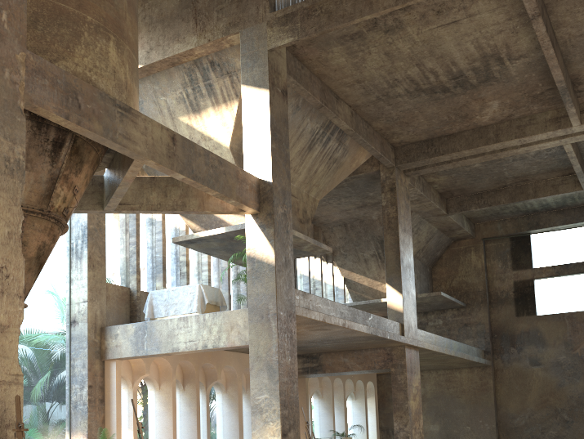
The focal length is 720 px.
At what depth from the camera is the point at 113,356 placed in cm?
1484

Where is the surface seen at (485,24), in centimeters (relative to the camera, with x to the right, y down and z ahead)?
(372, -369, 1488)

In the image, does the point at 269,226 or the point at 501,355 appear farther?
the point at 501,355

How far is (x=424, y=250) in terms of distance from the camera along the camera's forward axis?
27.2m

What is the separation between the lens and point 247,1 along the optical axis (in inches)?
578

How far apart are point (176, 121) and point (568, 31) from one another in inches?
323

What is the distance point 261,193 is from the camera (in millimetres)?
13503

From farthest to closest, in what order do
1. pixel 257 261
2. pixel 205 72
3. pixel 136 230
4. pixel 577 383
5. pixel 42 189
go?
pixel 577 383 > pixel 136 230 > pixel 205 72 > pixel 257 261 > pixel 42 189

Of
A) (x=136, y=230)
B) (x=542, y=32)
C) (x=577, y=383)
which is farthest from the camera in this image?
(x=577, y=383)

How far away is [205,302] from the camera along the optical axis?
1484 cm

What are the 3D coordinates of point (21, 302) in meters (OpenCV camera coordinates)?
(-2.67, 0.81, 6.95)

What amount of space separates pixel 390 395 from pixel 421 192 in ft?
31.2

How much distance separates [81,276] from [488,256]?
17.7 metres

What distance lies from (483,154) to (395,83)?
433 cm

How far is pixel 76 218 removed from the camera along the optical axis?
15686 mm

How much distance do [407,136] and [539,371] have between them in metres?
11.7

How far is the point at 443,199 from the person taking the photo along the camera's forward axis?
24989mm

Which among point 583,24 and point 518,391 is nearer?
point 583,24

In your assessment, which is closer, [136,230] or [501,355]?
[136,230]

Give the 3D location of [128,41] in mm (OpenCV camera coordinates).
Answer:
(-2428, -2596, 11126)

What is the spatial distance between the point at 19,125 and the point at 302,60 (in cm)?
919

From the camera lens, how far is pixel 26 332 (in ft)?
166

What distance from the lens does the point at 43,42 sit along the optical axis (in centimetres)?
965
